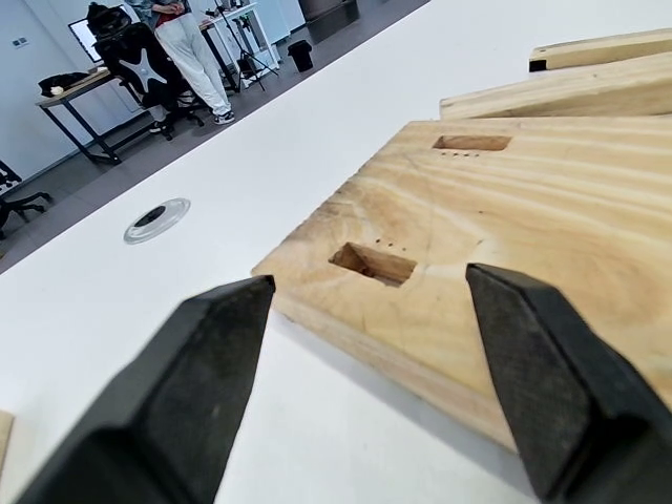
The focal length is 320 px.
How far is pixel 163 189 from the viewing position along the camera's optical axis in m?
0.339

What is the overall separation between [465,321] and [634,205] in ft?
0.244

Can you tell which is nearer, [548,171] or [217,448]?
[217,448]

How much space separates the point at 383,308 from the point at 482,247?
4.2cm

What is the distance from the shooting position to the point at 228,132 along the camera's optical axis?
410 mm

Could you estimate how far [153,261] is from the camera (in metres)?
0.248

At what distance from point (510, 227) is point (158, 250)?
0.843 feet

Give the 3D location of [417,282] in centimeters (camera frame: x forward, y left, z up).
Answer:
(11.2, -2.4, -0.5)

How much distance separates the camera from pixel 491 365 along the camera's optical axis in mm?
77

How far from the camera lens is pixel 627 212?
4.24 inches

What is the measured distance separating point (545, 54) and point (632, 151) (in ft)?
0.516

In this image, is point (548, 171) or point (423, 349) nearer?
point (423, 349)

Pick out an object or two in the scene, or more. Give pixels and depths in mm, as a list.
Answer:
- board [524,231]: 115 mm

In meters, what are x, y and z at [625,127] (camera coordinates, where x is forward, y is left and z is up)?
(0.139, -0.121, 0.062)

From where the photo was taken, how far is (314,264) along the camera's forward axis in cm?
13.5

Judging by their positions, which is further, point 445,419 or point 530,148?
point 530,148

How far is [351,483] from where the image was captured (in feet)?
0.338

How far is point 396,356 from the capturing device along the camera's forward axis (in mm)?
99
